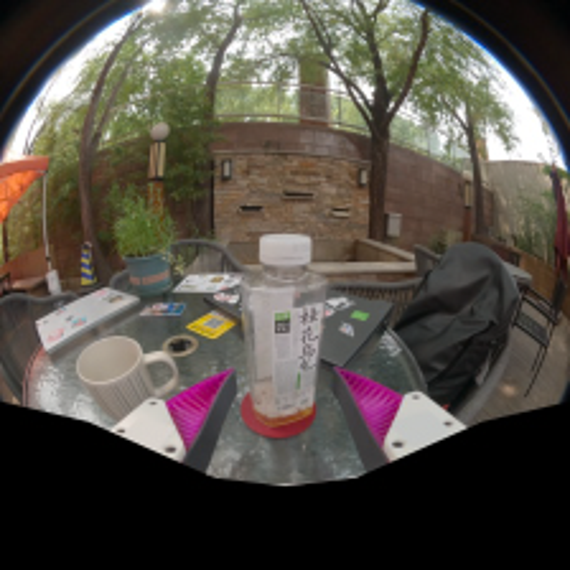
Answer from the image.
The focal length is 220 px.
* **the dark bag near (459, 311) camera depth:** 0.4 metres.
* **farther from lens, pixel (385, 194) or pixel (237, 113):** Pixel (385, 194).
* **farther one between pixel (209, 159) and the brick wall near (293, 179):** The brick wall near (293, 179).
